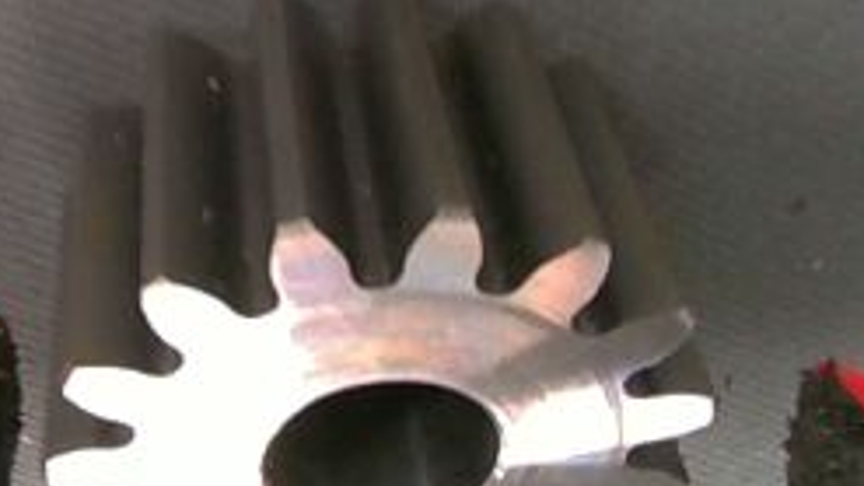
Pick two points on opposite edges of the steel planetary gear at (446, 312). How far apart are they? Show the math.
Actual span ≈ 3.8 cm
Edge pixels: (61, 312), (687, 312)
Apparent span = 687 − 61 = 626 px
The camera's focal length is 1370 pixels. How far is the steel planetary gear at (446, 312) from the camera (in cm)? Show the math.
Distance = focal length × actual span ÷ apparent span = 1370 × 3.8 ÷ 626 = 8.3 cm
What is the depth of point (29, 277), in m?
0.11
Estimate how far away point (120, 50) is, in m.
0.10
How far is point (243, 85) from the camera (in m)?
0.09
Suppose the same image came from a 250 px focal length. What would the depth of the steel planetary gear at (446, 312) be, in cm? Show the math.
Distance = focal length × actual span ÷ apparent span = 250 × 3.8 ÷ 626 = 1.5 cm
